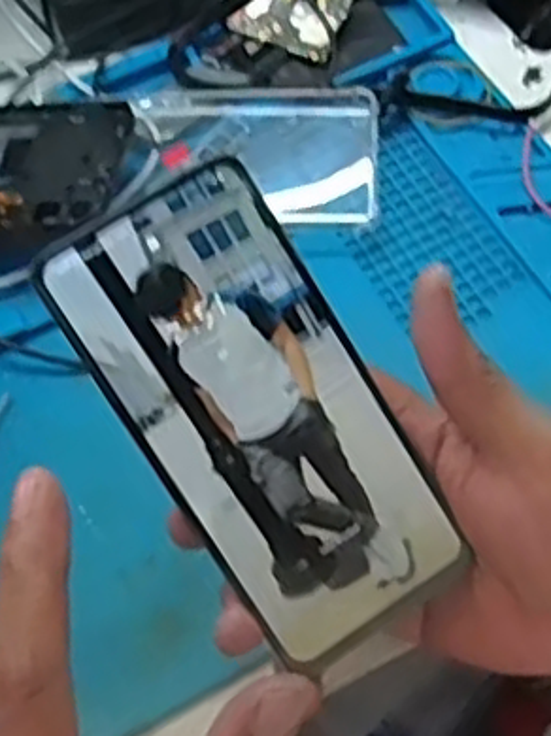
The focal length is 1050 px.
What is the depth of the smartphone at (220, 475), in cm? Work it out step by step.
Edge pixels: (127, 206), (393, 619)
Physical size across the view: about 15.9 cm
Size in the image = sqrt((393 - 127)^2 + (619 - 206)^2) = 491 px
Distance = focal length * physical size / size in the image = 1050 * 15.9 / 491 = 34.0 cm
